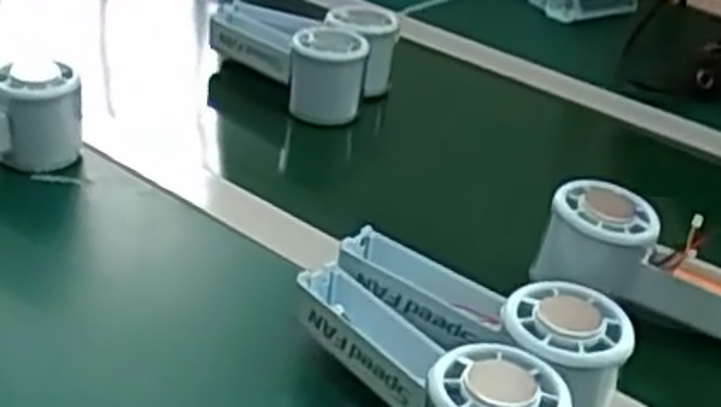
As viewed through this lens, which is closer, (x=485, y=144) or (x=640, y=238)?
(x=640, y=238)

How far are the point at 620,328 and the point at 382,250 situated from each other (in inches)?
5.21

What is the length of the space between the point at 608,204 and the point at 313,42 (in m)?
0.259

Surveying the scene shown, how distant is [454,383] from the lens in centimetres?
41.0

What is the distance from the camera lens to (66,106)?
0.616 meters

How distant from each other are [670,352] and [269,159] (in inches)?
13.70

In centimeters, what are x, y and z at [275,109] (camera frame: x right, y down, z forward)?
(-6.7, -7.3, 77.1)

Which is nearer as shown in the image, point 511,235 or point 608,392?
point 608,392

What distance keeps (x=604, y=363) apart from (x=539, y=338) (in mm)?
29

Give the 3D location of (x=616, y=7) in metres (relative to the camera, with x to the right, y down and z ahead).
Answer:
(0.259, -0.199, 1.026)

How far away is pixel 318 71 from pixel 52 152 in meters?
0.202

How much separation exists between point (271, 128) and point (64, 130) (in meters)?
0.190

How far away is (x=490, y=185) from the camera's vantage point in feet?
3.246

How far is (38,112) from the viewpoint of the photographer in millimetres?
607

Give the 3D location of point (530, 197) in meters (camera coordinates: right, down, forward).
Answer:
(0.164, -0.006, 0.971)

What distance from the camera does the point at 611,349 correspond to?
0.440 meters

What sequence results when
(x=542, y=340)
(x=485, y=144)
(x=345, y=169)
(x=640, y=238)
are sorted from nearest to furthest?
(x=542, y=340) < (x=640, y=238) < (x=345, y=169) < (x=485, y=144)

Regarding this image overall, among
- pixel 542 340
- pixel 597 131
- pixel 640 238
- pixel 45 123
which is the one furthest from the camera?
pixel 597 131

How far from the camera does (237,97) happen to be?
2.611 feet

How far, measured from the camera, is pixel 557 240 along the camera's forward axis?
21.89 inches

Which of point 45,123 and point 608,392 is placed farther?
point 45,123

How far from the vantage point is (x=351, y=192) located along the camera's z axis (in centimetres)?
77.1

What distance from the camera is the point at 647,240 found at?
1.780 ft
